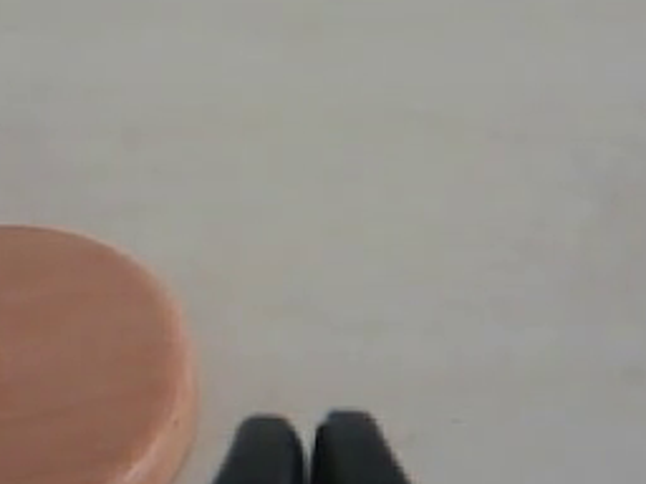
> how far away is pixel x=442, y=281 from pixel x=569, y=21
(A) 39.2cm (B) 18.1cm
B
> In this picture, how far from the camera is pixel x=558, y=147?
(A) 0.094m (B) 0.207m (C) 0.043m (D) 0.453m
D
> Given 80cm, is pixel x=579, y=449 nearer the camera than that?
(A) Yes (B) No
A
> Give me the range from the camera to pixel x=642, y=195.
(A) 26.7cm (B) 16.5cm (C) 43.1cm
C
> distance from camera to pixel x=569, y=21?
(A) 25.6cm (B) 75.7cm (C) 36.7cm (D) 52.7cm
D
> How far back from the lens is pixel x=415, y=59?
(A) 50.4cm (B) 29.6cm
A
